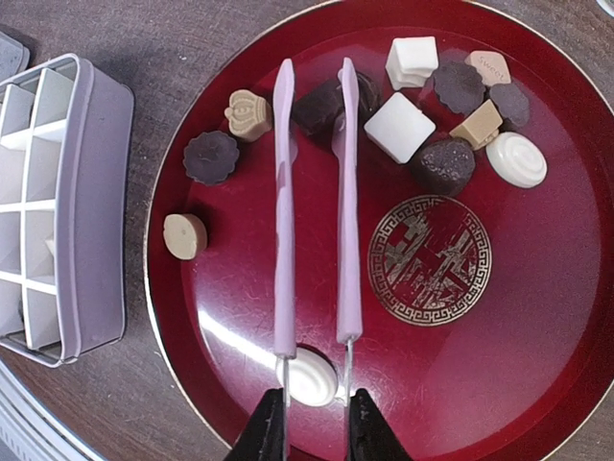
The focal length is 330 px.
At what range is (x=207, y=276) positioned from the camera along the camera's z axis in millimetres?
176

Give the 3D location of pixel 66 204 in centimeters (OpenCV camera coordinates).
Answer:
(-12.7, -1.2, 13.6)

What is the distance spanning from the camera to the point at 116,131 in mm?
172

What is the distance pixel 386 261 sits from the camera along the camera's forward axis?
0.166 meters

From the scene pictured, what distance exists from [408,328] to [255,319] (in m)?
0.083

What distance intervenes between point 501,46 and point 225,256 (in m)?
0.209

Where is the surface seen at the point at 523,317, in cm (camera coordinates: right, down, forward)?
(12.4, 5.2, 15.8)

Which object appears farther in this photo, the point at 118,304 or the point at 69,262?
the point at 118,304

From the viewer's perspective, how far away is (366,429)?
0.219ft

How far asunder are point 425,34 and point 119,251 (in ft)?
0.762

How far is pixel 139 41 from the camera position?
0.191m

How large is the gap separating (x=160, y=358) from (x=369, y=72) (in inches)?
8.52

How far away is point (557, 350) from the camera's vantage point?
0.506ft

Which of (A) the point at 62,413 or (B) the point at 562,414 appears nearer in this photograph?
(B) the point at 562,414

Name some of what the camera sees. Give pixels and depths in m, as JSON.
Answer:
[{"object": "tan round", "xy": [184, 235], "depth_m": 0.160}, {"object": "dark heart", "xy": [441, 166], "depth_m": 0.149}, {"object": "tan crown", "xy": [247, 115], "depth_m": 0.160}, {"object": "dark flower", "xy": [212, 157], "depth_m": 0.159}, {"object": "red plate", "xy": [537, 318], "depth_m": 0.157}, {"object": "white round", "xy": [309, 377], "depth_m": 0.157}]

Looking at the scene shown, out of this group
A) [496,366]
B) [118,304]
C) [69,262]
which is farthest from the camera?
[118,304]

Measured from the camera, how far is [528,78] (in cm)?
15.8

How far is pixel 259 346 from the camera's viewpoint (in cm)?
17.2
